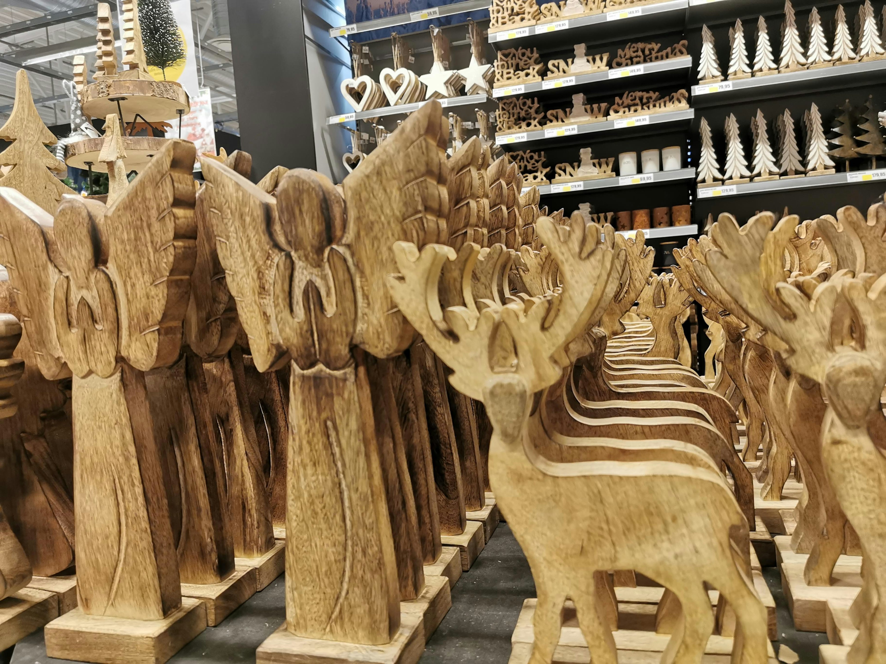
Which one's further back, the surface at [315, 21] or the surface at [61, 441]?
the surface at [315, 21]
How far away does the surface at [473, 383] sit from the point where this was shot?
~3.3 ft
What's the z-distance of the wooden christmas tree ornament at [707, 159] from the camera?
~10.1 ft
